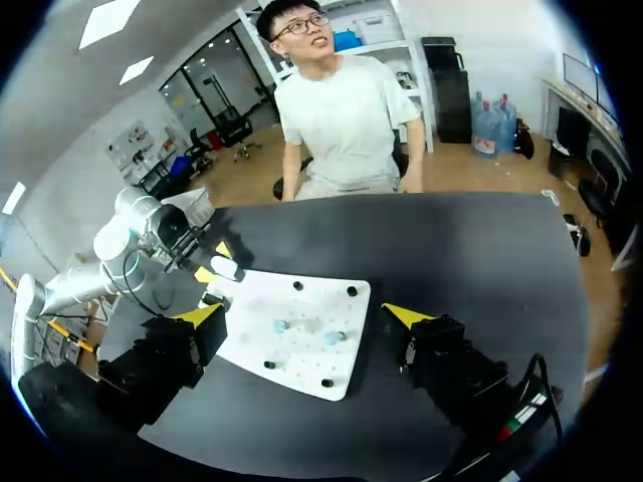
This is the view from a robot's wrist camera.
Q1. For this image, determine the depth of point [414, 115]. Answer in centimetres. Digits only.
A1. 63.6

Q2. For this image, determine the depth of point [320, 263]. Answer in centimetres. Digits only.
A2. 32.9

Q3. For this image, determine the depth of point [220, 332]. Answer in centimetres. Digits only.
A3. 9.1

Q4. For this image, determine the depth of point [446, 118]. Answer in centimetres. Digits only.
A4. 142.4

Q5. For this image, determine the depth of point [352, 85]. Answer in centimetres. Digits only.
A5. 55.6

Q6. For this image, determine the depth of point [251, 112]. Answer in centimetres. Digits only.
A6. 357.2

